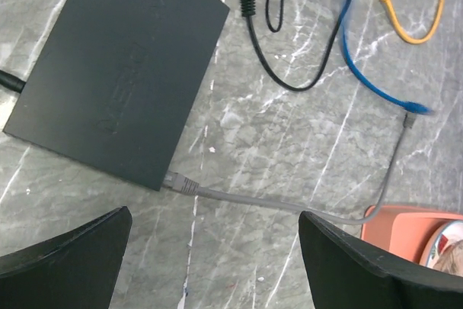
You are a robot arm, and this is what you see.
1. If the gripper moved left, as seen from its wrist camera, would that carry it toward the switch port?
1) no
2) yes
2
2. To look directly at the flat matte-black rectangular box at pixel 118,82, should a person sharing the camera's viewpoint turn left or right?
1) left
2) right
1
